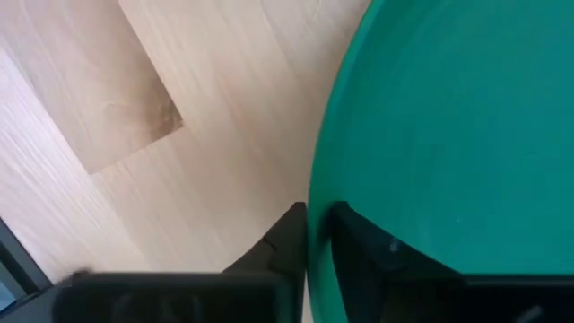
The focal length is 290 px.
**Distance from camera to the point at (527, 178) minus distance to the point at (358, 291): what is it? Answer in m. Use a full sentence.**
The point at (527, 178) is farther from the camera than the point at (358, 291) by 0.039 m.

**Need depth of the point at (370, 212) from the camera. Answer in m. Use a full sentence.**
The estimated depth of the point at (370, 212) from the camera is 0.109 m.

**What's the length of the vector from the point at (326, 143) to the point at (481, 68)? Answer in m. Use a full sentence.**
From the point at (326, 143) to the point at (481, 68) it is 0.060 m.

**The point at (418, 67): more than 0.06 m from the lens or not?**
yes

**What is the distance between the camera and the point at (326, 143)? Answer in m. Use a full sentence.**
Relative to the camera, the point at (326, 143) sits at a depth of 0.104 m.

**What is the distance between the point at (370, 212) and the point at (358, 291), measured point to point? Answer in m. Use a full sentence.**
In the real scene, the point at (370, 212) and the point at (358, 291) are separated by 0.039 m, point to point.

